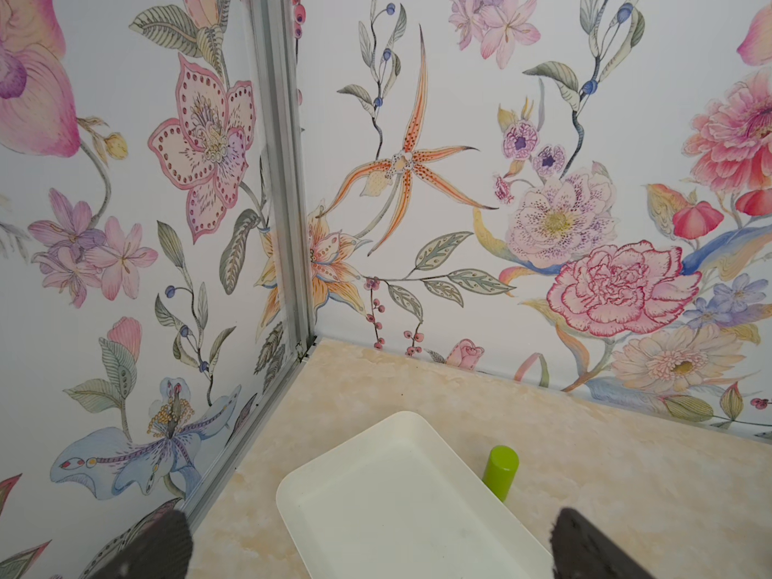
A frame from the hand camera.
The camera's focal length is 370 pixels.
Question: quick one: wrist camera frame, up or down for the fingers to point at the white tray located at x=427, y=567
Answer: down

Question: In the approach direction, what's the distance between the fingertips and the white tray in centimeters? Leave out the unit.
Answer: 15.5

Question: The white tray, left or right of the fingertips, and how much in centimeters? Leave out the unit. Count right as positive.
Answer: 5.3

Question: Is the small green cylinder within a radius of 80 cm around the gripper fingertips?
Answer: Yes

